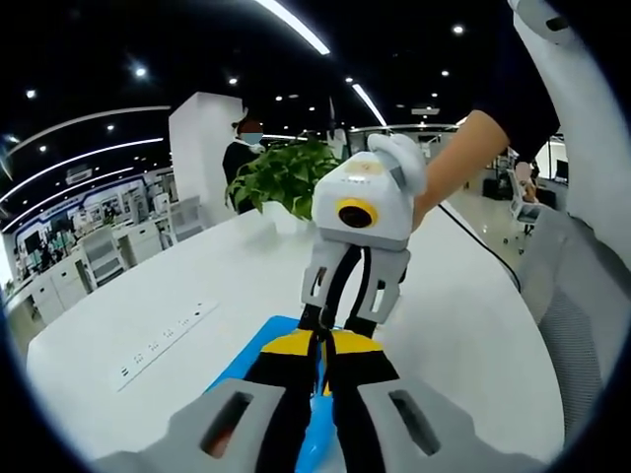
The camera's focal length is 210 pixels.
Operator: What's the length of the vector from the container at 250,355 to point 234,313? Tell me briefly.
Robot: Around 0.157 m.
Operator: Given 0.1 m, is the container at 250,355 nearer the camera than that?
Robot: No
Operator: Which of point 256,230 or point 329,332 is the shorter distance from the camera? Answer in a sentence.
Robot: It's point 329,332.
